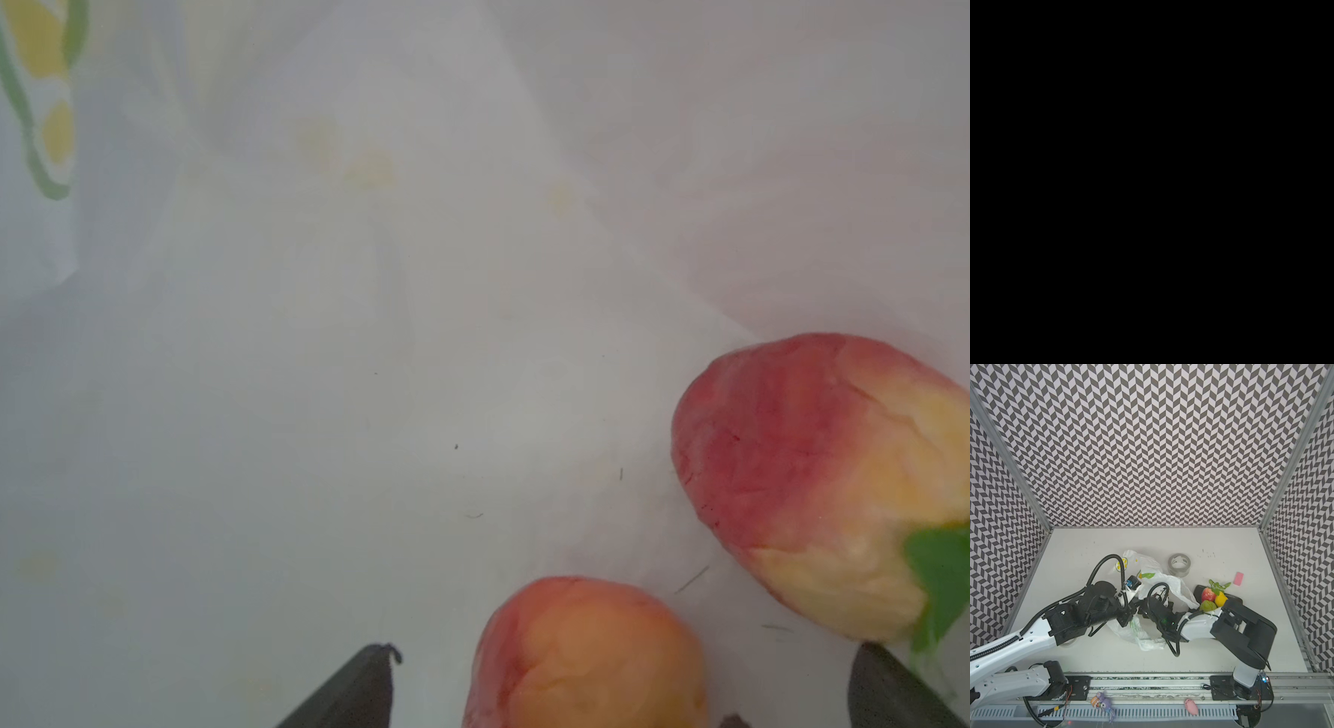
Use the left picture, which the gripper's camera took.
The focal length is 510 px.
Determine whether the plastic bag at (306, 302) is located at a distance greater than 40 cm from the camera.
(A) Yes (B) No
B
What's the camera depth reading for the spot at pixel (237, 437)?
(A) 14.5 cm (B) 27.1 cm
B
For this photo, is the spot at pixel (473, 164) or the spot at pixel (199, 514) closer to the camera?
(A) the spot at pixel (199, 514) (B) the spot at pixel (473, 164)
B
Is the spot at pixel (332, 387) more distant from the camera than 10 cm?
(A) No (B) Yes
B
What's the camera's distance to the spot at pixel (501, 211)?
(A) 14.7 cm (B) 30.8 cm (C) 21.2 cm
C
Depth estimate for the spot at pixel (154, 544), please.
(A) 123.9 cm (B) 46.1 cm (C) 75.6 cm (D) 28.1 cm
D
